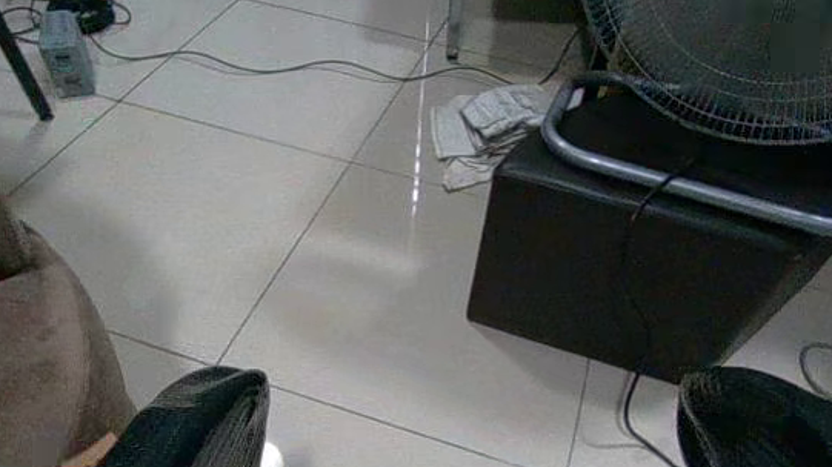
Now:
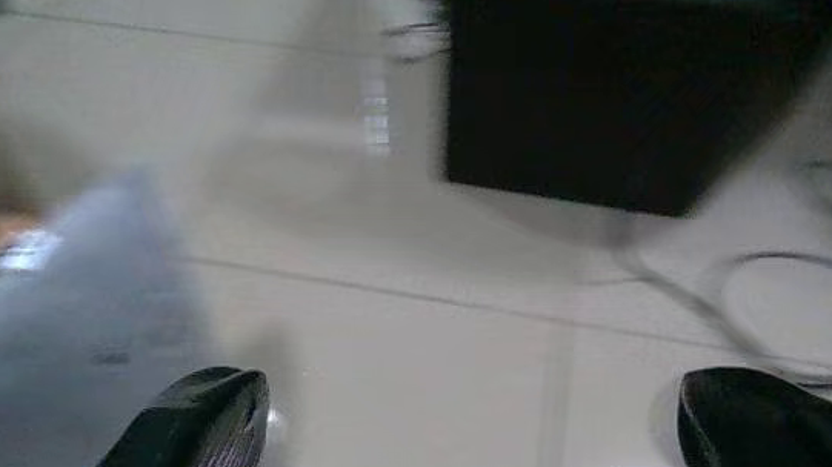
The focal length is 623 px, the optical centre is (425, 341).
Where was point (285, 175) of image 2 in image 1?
[325, 297]
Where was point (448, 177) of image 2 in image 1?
[468, 317]
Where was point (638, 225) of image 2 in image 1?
[645, 390]
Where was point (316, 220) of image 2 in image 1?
[348, 347]
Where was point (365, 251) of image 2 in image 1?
[390, 384]
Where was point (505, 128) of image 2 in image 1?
[532, 291]
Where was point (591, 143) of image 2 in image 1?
[609, 316]
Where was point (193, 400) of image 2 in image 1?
on the gripper
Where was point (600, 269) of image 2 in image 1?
[604, 431]
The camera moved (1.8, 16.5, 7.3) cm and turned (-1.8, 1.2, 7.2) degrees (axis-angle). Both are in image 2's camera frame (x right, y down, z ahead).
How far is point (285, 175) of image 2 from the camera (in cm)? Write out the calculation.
Match in image 1: (325, 297)
Lens distortion: small
With the camera's turn undone = (325, 297) rotated by (1.8, -1.2, -7.2) degrees = (305, 291)
Parallax in y = 291 - 175 = 116 px
Pixels from centre = 291 - 341 = -50 px
Depth = (focal length × move down - pixels from centre × move ahead) / parallax = (623 × 16.5 - (-50) × 7.3) / 116 = (10279.5 - (-365)) / 116 = 10644.5 / 116 = 91.8 cm
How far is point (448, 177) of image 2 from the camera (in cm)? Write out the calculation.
Match in image 1: (468, 317)
Lens distortion: small
With the camera's turn undone = (468, 317) rotated by (1.8, -1.2, -7.2) degrees = (450, 293)
Parallax in y = 293 - 177 = 116 px
Pixels from centre = 293 - 341 = -48 px
Depth = (focal length × move down - pixels from centre × move ahead) / parallax = (623 × 16.5 - (-48) × 7.3) / 116 = (10279.5 - (-350.4)) / 116 = 10629.9 / 116 = 91.6 cm
